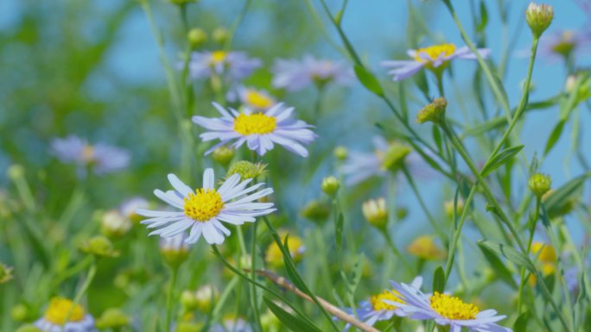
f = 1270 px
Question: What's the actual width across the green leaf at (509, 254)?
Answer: 0.3 cm.

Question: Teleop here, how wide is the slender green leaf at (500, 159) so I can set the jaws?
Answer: 0.3 cm.

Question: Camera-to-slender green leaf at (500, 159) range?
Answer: 30.6 cm.

